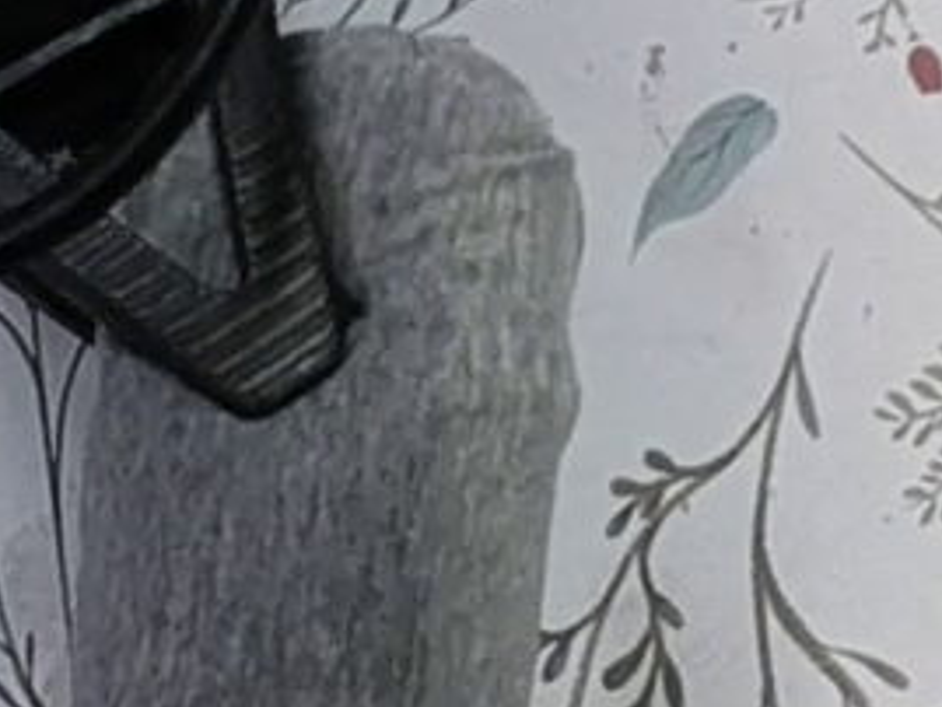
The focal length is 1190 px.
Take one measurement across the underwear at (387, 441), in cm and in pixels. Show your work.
Actual span ≈ 5.9 cm
Opposite edges: (95, 394), (558, 470)
Span in pixels = √((558 - 95)² + (470 - 394)²) = 469 px
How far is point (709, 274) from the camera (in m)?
0.171
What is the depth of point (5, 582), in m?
0.191
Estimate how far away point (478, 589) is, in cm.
13.3
